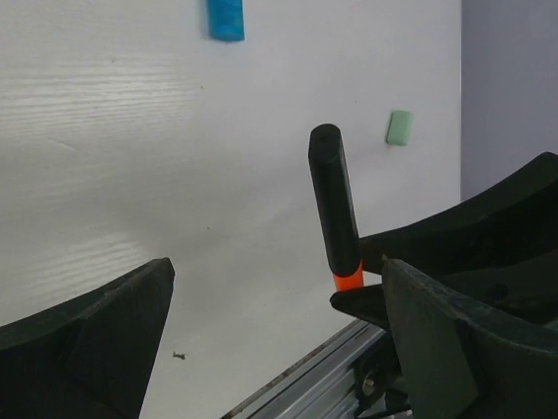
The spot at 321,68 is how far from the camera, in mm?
357 mm, roughly.
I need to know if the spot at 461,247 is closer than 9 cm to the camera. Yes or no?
no
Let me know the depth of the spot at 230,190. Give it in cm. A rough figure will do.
Estimated at 30 cm.
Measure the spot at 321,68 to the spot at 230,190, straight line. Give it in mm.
Roughly 150 mm.
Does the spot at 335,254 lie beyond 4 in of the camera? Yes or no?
yes
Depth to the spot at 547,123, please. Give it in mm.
It's 575 mm away.
